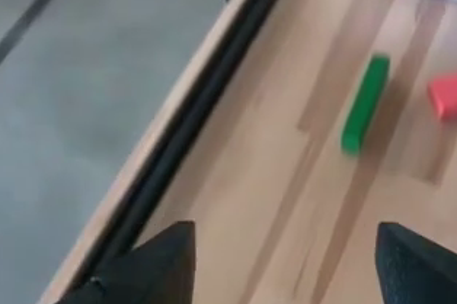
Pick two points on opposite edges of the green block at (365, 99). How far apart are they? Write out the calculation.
Actual span ≈ 8.1 cm
Edges: (346, 153), (382, 55)
Span in pixels = √((382 − 346)² + (153 − 55)²) = 104 px
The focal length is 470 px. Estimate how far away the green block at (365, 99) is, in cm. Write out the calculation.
Depth = focal length × actual span / span in pixels = 470 × 8.1 / 104 = 36.6 cm
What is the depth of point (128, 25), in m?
1.718
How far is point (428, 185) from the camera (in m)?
0.334
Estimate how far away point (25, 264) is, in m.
1.352
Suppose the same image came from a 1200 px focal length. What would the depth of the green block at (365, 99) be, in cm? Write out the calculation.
Depth = focal length × actual span / span in pixels = 1200 × 8.1 / 104 = 93.5 cm
